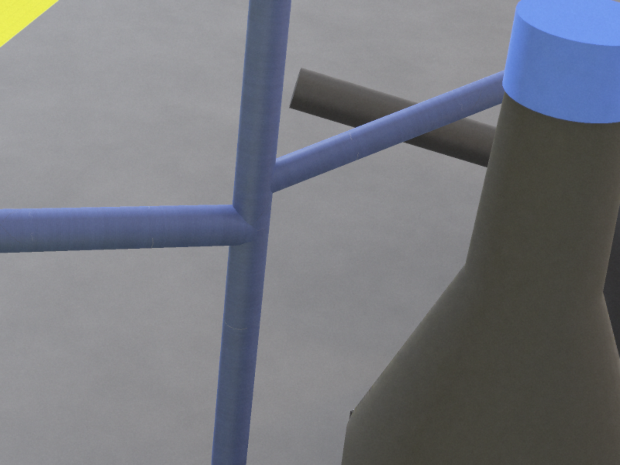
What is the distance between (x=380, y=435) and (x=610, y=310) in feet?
1.357

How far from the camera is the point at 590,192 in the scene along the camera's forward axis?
0.291 meters

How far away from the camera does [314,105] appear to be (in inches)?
27.60

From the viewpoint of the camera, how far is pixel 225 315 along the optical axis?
416 mm

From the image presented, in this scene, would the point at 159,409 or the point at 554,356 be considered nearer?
the point at 554,356

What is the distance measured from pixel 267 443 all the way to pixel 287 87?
0.415 metres

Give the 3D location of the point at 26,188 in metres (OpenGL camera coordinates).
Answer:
(-0.170, 0.026, -0.826)

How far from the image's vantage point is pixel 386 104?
702 mm

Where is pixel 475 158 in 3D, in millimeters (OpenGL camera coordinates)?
(85, 38, -710)

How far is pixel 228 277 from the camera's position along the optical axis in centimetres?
41.0

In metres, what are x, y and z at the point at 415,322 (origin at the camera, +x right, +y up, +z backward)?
(0.057, -0.048, -0.739)

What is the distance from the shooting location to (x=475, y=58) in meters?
1.085

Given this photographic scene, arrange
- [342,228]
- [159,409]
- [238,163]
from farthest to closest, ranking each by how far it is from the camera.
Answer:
1. [342,228]
2. [159,409]
3. [238,163]

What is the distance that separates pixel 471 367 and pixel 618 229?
1.342 ft

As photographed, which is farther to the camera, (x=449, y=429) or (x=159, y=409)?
(x=159, y=409)

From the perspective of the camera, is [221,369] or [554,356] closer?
[554,356]

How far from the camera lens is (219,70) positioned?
3.325 feet

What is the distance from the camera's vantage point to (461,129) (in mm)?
705

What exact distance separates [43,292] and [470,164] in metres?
0.319

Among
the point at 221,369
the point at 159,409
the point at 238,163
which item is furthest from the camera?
the point at 159,409

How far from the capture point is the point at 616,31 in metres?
0.281

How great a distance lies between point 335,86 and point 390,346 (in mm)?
137

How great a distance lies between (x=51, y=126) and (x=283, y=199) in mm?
170
